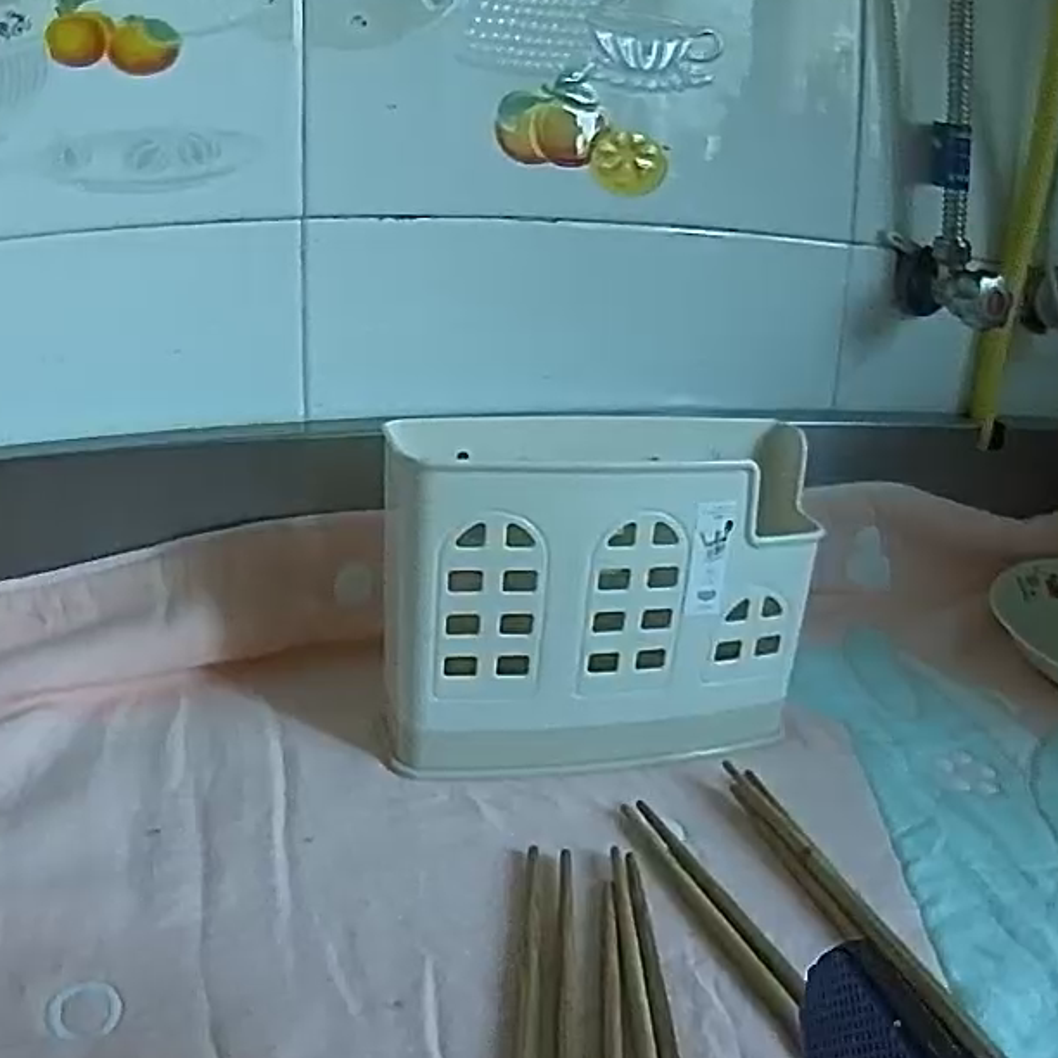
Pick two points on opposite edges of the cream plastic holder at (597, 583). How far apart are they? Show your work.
Actual span ≈ 15.5 cm
Edge pixels: (600, 417), (605, 765)
Apparent span = √((605 - 600)² + (765 - 417)²) = 348 px
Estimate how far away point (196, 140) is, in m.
0.473
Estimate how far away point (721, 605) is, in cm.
44.3
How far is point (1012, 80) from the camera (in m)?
0.529
